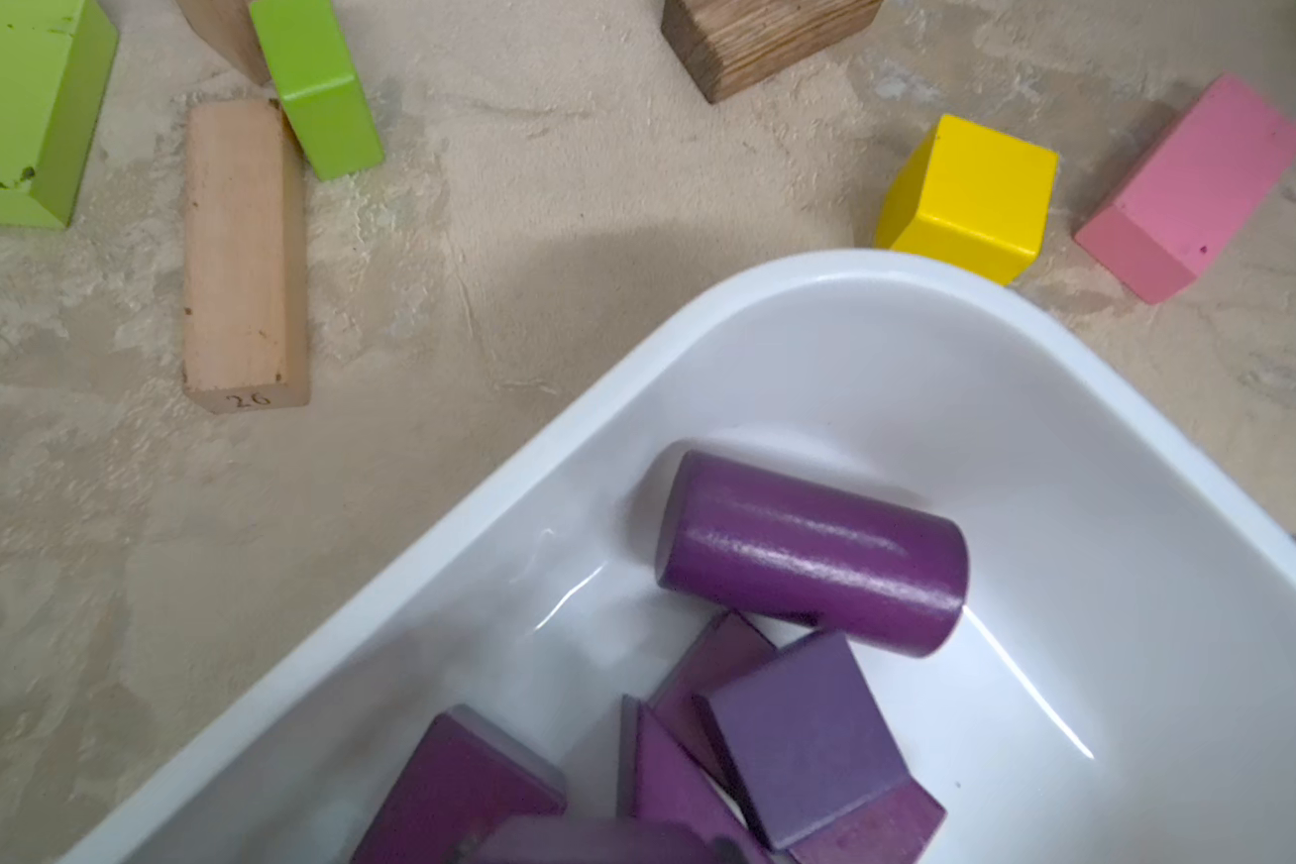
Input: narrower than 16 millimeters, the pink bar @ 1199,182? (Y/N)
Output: N.
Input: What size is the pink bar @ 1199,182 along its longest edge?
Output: Roughly 62 millimeters.
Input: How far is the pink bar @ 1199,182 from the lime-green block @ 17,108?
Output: Roughly 308 millimeters.
